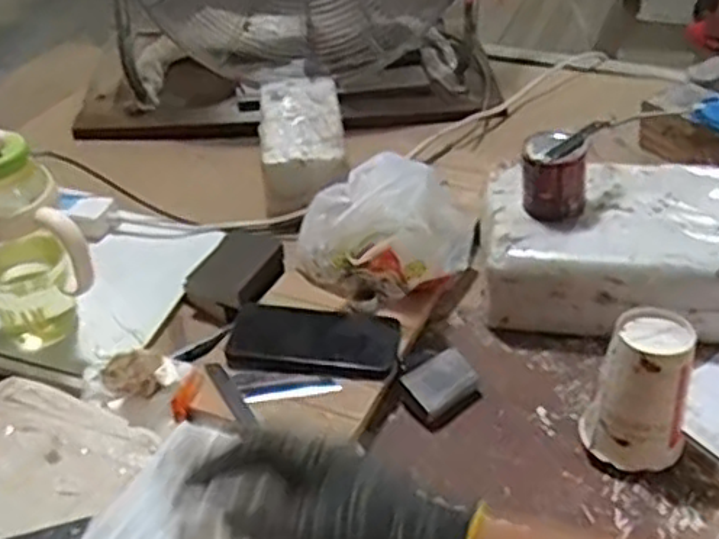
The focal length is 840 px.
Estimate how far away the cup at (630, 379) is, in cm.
72.0
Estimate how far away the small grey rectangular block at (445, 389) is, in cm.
83.1
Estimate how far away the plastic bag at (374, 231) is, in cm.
93.2
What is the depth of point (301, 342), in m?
0.851
